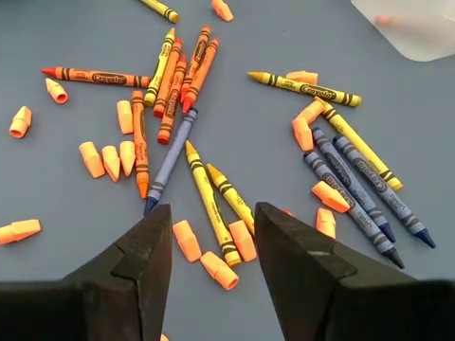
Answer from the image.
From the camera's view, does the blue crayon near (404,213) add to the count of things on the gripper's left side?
no
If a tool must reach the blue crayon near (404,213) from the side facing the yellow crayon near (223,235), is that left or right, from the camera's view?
left
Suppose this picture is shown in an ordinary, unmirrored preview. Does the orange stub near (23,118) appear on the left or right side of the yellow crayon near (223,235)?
left
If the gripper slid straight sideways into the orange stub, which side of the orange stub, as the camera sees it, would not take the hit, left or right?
left
